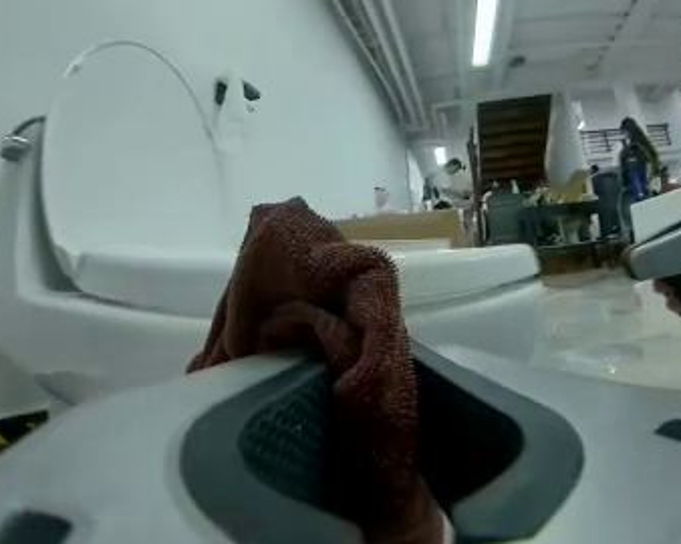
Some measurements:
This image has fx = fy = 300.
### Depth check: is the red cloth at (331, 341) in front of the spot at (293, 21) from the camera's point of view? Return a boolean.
True

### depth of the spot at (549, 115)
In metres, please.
It's about 3.961m away.

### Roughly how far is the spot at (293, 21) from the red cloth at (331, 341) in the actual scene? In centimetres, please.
roughly 204.9cm

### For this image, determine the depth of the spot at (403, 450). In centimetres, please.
Roughly 9.4cm.

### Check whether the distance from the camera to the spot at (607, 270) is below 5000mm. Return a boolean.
True

